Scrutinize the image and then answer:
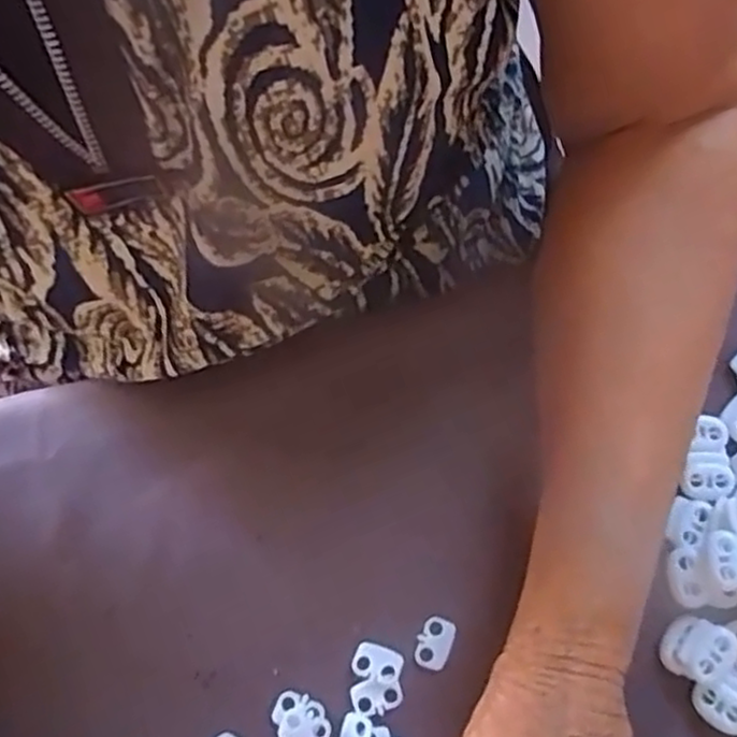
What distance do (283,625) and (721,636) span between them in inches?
6.61

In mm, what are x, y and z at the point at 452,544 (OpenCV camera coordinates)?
(35, 70, 294)

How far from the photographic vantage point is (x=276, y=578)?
0.303 metres

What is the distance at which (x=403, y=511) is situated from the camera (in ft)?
0.988

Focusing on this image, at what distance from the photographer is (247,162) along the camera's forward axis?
21.4 cm

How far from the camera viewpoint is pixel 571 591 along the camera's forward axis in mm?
231

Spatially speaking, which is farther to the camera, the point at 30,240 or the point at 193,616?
the point at 193,616

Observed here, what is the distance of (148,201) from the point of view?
23.5 cm

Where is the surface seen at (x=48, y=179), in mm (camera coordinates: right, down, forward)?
(-85, -51, 219)

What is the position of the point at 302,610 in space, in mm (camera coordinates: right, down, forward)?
(-24, 95, 297)

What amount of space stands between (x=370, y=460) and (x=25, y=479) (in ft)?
0.451

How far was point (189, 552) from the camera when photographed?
30.8 cm

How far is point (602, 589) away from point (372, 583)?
0.327ft

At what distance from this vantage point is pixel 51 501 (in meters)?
0.318

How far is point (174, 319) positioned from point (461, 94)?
0.407 ft

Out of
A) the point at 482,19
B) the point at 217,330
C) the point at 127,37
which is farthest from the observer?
the point at 217,330

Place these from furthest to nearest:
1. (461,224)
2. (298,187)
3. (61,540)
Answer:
1. (461,224)
2. (61,540)
3. (298,187)

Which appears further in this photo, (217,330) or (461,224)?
(461,224)

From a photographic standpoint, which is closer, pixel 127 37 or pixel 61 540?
pixel 127 37

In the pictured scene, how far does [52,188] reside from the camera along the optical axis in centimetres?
22.2

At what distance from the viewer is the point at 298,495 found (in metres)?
0.310

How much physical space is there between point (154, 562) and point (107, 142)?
169 mm

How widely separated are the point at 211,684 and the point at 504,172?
10.25 inches
